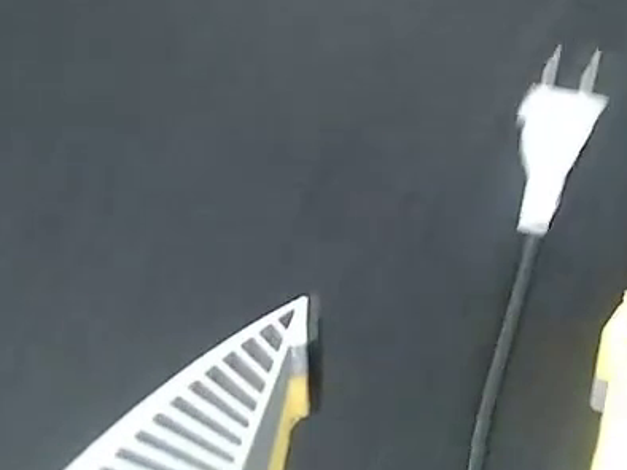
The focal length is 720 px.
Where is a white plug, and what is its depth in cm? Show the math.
Location: (557, 117)
Opposite edges: (519, 122), (580, 150)
Span in the image = √((580 − 519)² + (150 − 122)²) = 67 px
Physical span ≈ 2.1 cm
Distance = focal length × physical span / span in the image = 720 × 2.1 / 67 = 22.6 cm
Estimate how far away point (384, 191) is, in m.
0.24
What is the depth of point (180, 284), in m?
0.24
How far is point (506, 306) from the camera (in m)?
0.23
